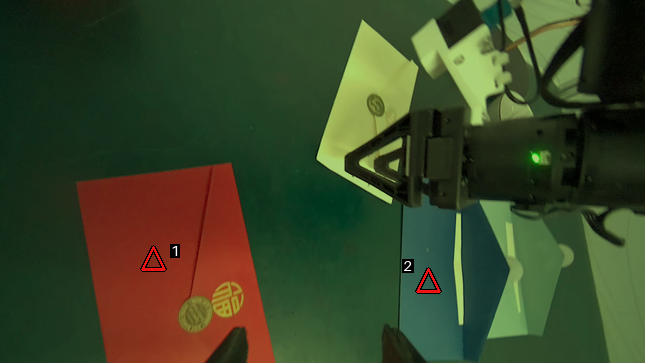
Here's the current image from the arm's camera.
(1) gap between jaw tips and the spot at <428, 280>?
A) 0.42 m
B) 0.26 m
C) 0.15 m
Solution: B
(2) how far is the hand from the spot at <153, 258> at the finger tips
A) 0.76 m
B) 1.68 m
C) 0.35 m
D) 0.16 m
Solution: D
